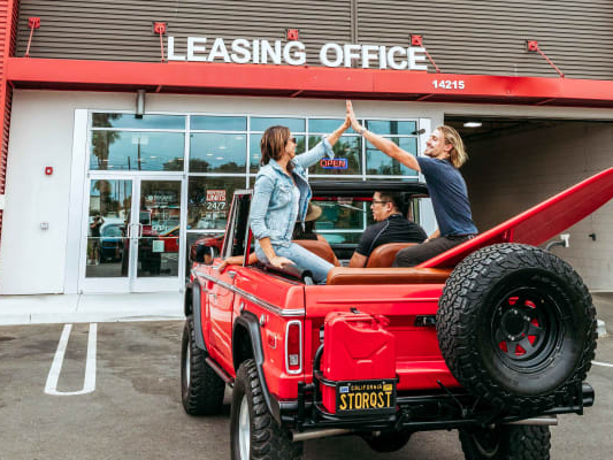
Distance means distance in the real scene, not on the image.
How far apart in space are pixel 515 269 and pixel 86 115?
34.7 feet

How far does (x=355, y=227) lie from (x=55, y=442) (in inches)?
108

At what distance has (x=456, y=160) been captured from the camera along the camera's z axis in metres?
3.40

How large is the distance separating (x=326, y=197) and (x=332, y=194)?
0.20 feet

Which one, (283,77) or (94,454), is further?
(283,77)

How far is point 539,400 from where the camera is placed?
2.10 meters

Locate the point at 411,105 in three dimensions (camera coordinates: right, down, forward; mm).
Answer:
(2438, -2908, 11879)

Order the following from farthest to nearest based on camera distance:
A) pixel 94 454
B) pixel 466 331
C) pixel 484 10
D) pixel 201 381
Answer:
pixel 484 10 → pixel 201 381 → pixel 94 454 → pixel 466 331

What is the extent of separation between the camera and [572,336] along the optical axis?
7.19 feet

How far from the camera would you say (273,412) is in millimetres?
2225

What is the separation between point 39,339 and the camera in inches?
275

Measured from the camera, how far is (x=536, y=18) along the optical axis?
12765mm

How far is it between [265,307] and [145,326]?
613 cm

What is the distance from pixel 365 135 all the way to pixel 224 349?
64.9 inches

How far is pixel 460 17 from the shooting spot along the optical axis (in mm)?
12476

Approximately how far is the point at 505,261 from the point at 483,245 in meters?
0.37

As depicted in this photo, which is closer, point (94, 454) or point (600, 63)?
point (94, 454)

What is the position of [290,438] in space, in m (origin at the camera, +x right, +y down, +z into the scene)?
(-0.07, 0.95, 2.32)

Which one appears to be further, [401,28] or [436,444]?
[401,28]

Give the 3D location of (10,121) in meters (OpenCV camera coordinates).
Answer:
(-6.11, -2.25, 10.47)

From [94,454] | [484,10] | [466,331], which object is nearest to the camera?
[466,331]

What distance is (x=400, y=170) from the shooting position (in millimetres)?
12073

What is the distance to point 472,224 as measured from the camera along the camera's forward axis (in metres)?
3.09
